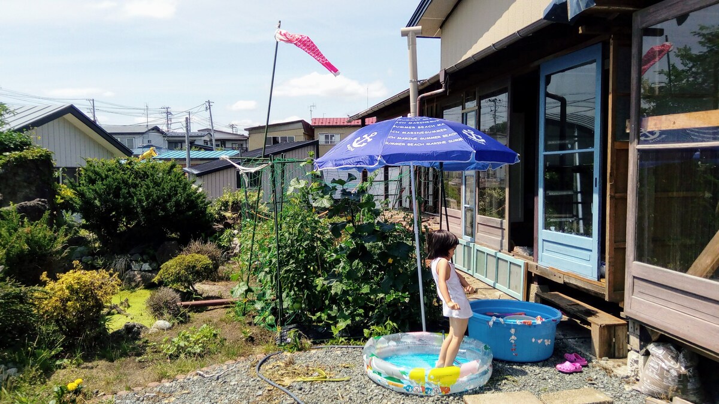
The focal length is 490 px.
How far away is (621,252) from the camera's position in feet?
14.4

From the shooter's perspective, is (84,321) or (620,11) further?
(84,321)

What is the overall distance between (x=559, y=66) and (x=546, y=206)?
154 centimetres

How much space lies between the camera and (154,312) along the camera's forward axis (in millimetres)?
6777

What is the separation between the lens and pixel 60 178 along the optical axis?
13.6 metres

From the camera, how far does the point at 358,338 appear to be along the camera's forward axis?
204 inches

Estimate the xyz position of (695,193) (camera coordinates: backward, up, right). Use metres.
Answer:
(-3.68, 0.06, 2.54)

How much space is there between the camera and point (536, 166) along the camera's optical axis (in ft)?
19.5

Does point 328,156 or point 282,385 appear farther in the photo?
point 328,156

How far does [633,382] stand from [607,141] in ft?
7.15

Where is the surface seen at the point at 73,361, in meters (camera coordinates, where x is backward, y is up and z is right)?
(-5.07, -1.66, -2.98)

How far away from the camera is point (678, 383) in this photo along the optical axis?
3.69 metres

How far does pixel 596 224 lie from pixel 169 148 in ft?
184

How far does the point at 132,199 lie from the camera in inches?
412

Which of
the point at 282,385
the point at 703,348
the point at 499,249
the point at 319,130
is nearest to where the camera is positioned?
the point at 703,348

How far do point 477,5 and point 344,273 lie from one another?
6894 millimetres

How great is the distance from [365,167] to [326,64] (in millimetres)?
2028

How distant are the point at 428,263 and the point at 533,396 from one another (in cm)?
221

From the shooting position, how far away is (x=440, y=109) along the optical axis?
897 centimetres

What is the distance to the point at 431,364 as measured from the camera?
4.51 metres

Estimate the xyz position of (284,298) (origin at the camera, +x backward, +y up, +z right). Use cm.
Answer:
(-570, -113, -87)

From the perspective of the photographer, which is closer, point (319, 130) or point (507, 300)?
point (507, 300)

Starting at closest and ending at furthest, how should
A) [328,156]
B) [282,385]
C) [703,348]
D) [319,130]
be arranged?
[703,348] < [282,385] < [328,156] < [319,130]
